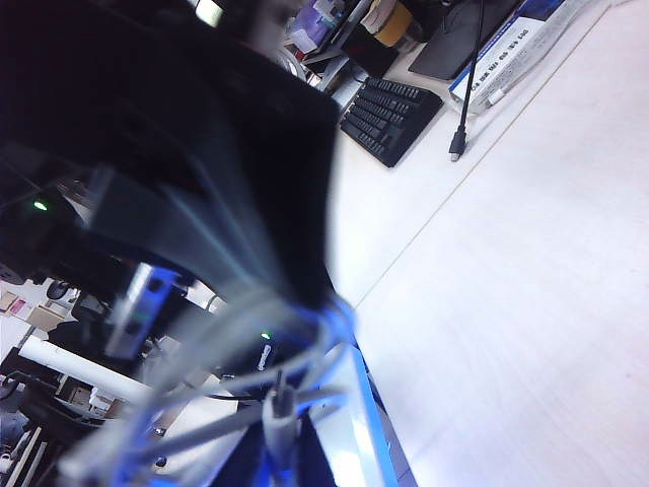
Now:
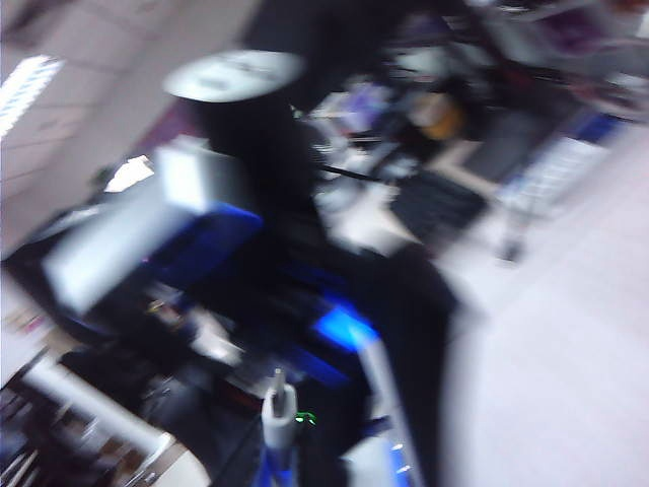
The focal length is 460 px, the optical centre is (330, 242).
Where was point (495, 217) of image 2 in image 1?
[449, 113]
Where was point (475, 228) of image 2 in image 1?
[430, 129]
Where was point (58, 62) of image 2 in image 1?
out of view
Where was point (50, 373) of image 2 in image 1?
[42, 349]
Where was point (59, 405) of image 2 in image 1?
[59, 374]
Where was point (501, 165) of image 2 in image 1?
[453, 62]
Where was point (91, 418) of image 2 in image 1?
[92, 384]
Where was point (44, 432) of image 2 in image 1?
[50, 400]
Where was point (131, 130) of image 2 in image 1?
hidden
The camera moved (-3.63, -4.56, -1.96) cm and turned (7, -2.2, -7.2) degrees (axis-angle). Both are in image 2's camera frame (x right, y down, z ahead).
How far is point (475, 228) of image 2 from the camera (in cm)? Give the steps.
In image 1: (430, 129)
Lens distortion: small
Without the rotation = (430, 129) rotated by (-7, 2.2, 7.2) degrees = (456, 200)
Shift in y = 200 − 228 = -28 px
Pixels from centre = 200 − 242 = -42 px
Depth = (focal length × move down − pixels from centre × move ahead) ÷ shift = (460 × (-4.56) − (-42) × (-1.96)) ÷ (-28) = (-2097.6 − 82.32) ÷ (-28) = -2179.92 ÷ (-28) = 77.9 cm
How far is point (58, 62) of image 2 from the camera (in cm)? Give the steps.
In image 1: out of view, so can't triangulate
Depth ≈ 363.5 cm
